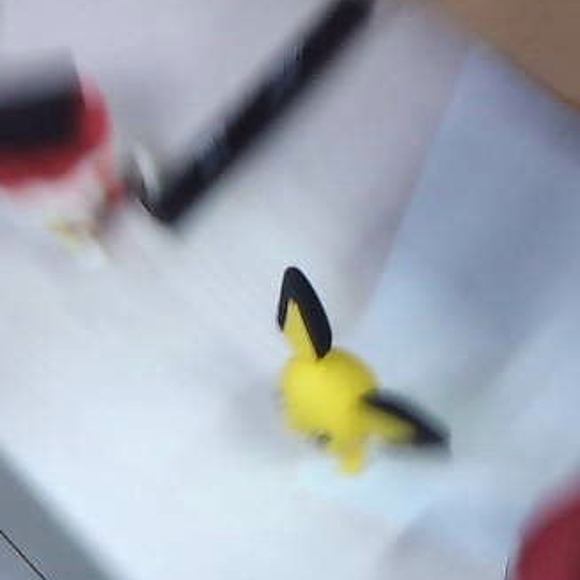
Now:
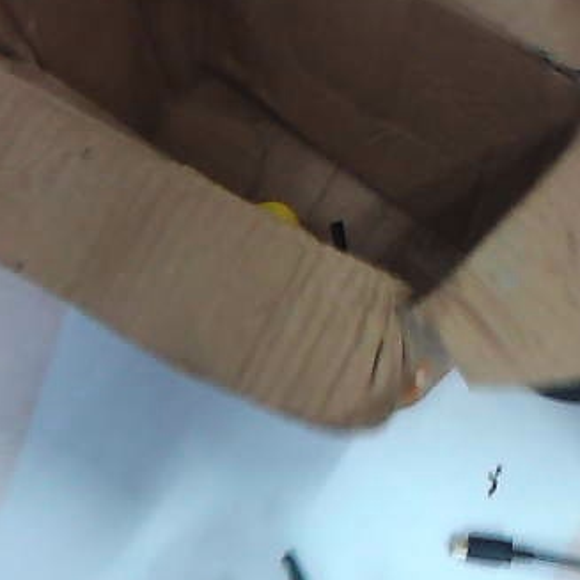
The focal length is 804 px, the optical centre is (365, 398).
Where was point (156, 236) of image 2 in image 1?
out of view
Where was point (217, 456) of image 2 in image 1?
out of view
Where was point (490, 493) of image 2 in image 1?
out of view
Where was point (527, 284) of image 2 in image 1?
out of view
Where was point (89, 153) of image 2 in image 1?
out of view
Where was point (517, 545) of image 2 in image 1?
out of view
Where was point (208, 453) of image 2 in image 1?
out of view
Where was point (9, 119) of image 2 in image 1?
out of view
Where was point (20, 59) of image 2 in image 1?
out of view
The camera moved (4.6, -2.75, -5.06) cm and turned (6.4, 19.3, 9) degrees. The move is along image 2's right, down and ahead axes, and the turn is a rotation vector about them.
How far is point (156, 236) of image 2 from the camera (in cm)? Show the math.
In image 1: out of view, so can't triangulate
Depth ≈ 26.0 cm
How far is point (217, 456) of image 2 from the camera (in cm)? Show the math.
In image 1: out of view, so can't triangulate
Depth ≈ 35.8 cm
